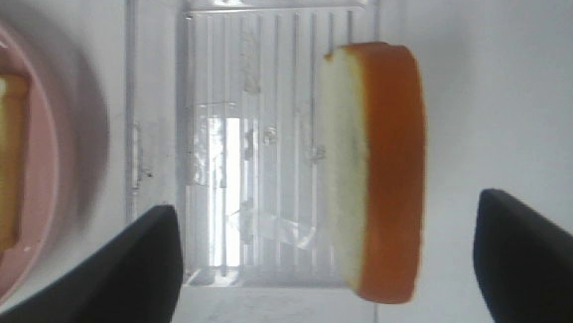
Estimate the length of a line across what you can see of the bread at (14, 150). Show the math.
True size ≈ 10.3 cm
Endpoints: (14, 76), (14, 243)
Apparent size = 243 - 76 = 167 px
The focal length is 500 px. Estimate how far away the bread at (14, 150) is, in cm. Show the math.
Depth = focal length × true size / apparent size = 500 × 10.3 / 167 = 30.8 cm
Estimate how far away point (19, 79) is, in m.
0.304
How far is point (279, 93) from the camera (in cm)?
30.1
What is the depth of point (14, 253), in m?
0.311
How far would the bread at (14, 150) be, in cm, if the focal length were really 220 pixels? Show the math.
Depth = focal length × true size / apparent size = 220 × 10.3 / 167 = 13.6 cm
